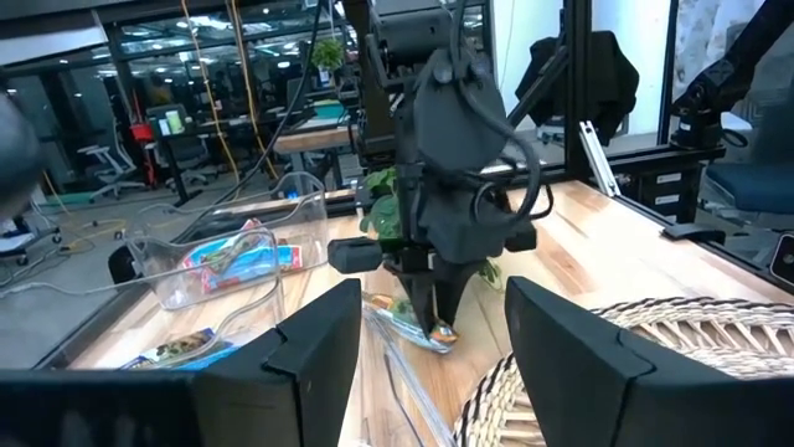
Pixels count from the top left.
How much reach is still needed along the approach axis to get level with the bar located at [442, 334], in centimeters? 21.7 centimeters
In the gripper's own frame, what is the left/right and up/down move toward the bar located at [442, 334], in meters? right: 0.028 meters, then down: 0.164 meters
